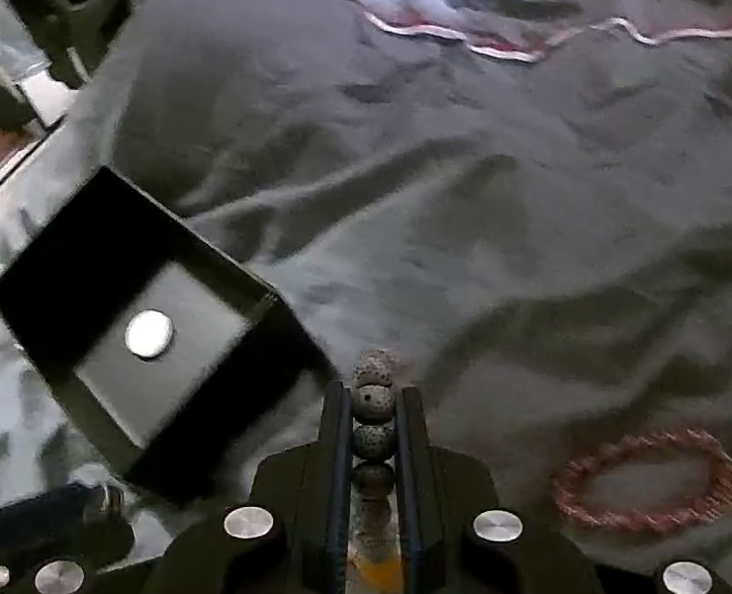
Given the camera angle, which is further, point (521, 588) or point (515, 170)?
point (515, 170)

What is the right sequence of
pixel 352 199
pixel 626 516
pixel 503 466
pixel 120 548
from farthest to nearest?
pixel 352 199
pixel 503 466
pixel 626 516
pixel 120 548

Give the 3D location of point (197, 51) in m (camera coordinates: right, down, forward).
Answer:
(-0.115, -0.164, 0.378)

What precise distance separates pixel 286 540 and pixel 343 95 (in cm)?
36.6

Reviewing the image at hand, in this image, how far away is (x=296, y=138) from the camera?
1.284 ft

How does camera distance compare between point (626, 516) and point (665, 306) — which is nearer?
point (626, 516)

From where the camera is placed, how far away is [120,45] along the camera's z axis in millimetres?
379

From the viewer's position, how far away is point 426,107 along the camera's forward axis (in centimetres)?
41.7

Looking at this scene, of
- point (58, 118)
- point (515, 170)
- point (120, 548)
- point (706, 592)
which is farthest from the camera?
point (58, 118)

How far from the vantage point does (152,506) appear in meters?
0.297

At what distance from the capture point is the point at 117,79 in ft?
1.211

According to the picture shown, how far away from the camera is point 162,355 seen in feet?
1.162

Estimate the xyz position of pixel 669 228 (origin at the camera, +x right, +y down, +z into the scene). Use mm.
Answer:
(140, -30, 257)

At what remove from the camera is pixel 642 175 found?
29.0 centimetres

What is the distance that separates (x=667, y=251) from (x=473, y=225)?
0.106m

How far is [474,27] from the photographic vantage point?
18.56 inches

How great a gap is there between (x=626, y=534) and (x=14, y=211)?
0.441m

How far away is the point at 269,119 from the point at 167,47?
8.7 cm

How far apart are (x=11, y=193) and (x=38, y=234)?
76.89 inches

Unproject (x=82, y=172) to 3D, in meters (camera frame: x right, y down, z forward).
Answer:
(-0.192, -0.082, 0.377)

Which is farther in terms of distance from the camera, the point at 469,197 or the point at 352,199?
the point at 352,199

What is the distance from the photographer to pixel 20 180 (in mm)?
1948

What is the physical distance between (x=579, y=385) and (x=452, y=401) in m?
0.055
